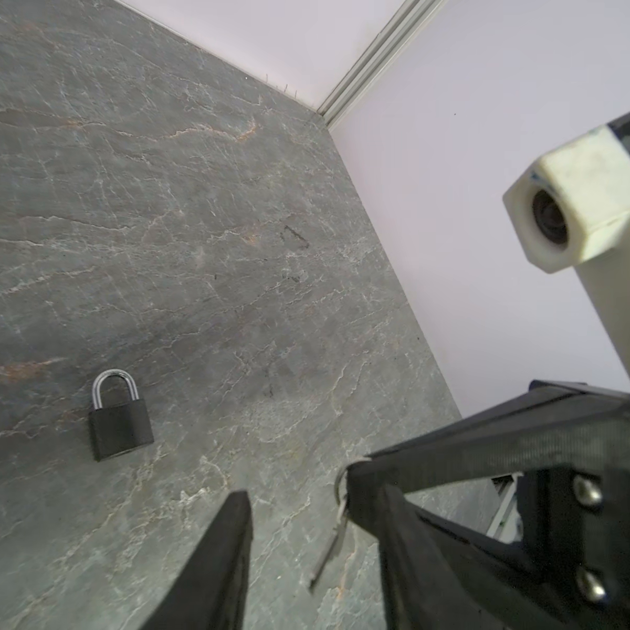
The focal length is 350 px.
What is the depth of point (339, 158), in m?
0.671
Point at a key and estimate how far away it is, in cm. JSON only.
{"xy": [313, 576], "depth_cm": 26.8}
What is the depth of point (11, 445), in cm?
18.9
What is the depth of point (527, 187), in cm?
11.8
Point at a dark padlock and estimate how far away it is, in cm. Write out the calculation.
Location: (121, 425)
Edges: (105, 371), (125, 452)
Size in the image = √((125 − 105)² + (452 − 371)²) = 83 px
Physical size ≈ 5.3 cm
Distance from the camera = focal length × physical size / size in the image = 350 × 5.3 / 83 = 22.3 cm
